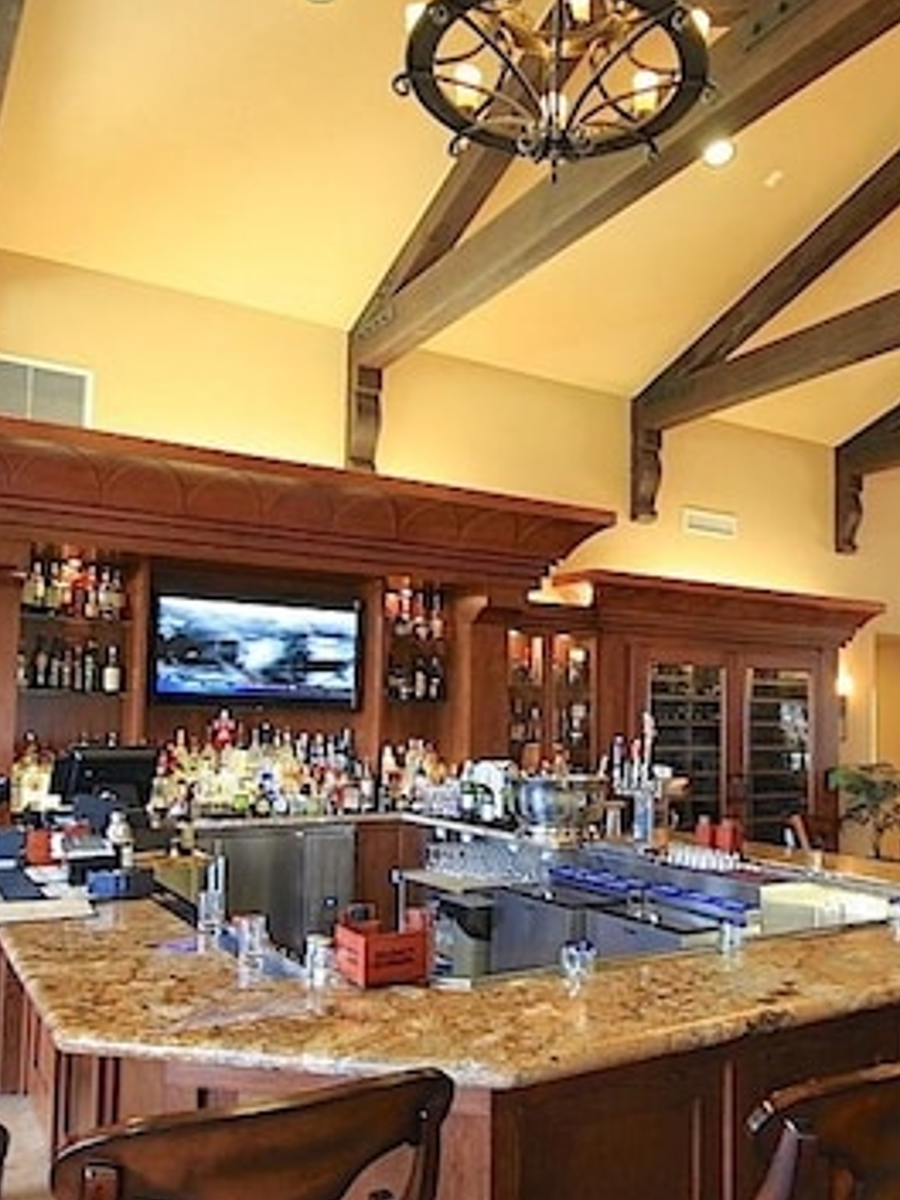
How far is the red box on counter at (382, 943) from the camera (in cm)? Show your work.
Edge pixels: (332, 947), (431, 947)
Physical span ~ 20.6 cm
Apparent span = 431 - 332 = 99 px
Focal length ~ 1140 px
Distance from the camera = focal length * physical span / apparent span = 1140 * 20.6 / 99 = 237.2 cm
